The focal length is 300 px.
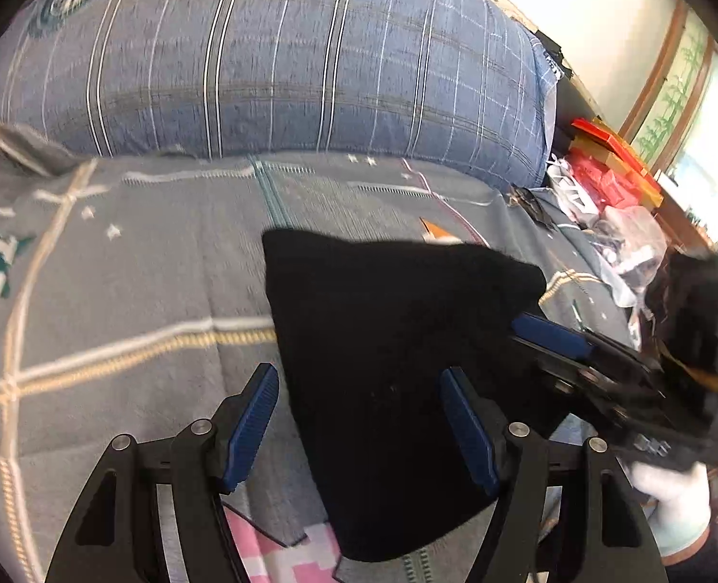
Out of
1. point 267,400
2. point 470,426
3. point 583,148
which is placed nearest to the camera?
point 470,426

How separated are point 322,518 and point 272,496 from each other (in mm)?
25

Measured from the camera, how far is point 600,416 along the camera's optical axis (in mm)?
76

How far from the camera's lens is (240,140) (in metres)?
0.33

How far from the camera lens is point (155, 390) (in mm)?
116

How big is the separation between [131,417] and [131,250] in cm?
12.3

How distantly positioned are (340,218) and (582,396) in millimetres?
225

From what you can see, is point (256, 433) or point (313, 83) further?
point (313, 83)

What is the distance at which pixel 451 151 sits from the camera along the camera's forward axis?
492 mm

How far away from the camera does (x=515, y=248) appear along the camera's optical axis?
34.6 centimetres

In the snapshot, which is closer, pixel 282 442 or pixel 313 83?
pixel 282 442

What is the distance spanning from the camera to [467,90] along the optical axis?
43.1 cm

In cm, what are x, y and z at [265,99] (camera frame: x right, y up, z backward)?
(-11.8, 24.3, -30.2)

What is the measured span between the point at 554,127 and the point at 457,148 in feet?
1.56

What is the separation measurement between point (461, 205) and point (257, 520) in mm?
429

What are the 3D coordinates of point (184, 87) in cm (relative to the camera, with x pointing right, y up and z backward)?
(-20.4, 24.1, -24.0)

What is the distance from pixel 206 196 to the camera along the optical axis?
0.23m

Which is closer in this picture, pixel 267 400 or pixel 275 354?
pixel 267 400

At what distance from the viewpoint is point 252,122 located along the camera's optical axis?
0.32 metres

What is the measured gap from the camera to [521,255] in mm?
345

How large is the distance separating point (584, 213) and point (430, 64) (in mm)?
577

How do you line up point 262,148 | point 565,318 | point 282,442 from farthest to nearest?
point 262,148
point 565,318
point 282,442

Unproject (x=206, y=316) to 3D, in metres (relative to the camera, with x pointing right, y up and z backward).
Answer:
(-0.088, -0.014, -0.154)
